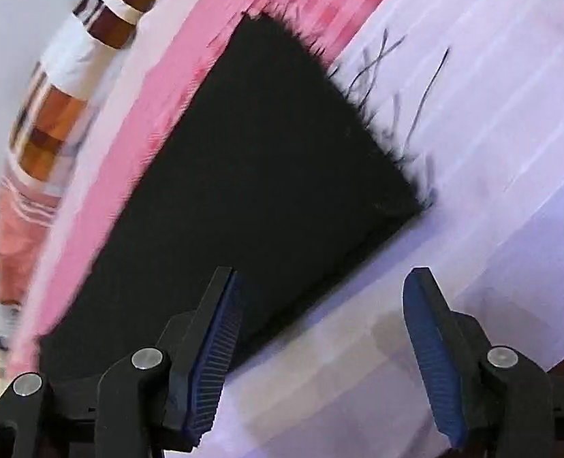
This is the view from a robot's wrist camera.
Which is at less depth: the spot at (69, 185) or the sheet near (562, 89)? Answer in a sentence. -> Looking at the spot at (69, 185) and the sheet near (562, 89), what sits nearer the lens is the sheet near (562, 89).
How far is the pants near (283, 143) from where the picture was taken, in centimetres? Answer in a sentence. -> In camera coordinates, the pants near (283, 143) has a depth of 20.8 centimetres.
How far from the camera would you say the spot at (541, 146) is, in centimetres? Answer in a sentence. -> In camera coordinates, the spot at (541, 146) has a depth of 12.0 centimetres.
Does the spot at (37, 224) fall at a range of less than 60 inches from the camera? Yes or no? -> Yes.
